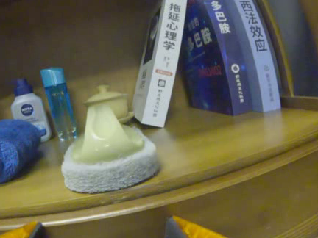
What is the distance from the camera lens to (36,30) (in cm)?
45.7

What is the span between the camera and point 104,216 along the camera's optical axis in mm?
136

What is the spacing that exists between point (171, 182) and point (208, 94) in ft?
0.917

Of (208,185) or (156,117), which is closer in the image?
(208,185)

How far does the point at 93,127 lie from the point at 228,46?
0.246 m

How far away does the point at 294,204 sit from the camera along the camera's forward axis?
0.587ft

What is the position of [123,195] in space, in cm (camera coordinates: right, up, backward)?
(-2.2, -5.9, -15.2)

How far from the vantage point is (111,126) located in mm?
181

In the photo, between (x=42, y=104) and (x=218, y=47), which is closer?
(x=218, y=47)

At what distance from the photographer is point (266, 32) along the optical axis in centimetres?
30.5

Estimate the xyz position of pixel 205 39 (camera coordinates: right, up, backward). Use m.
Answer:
(0.078, 0.140, -0.355)

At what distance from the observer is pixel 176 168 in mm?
184

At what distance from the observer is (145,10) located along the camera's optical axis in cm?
51.8

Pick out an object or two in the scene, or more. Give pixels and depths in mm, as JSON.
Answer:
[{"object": "countertop", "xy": [217, 143], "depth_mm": 232}, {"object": "drawer", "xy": [217, 212], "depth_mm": 157}]

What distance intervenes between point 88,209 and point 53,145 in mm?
247

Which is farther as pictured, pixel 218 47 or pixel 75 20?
pixel 75 20

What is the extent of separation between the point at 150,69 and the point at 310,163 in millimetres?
275

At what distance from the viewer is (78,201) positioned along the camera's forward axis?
5.76 inches
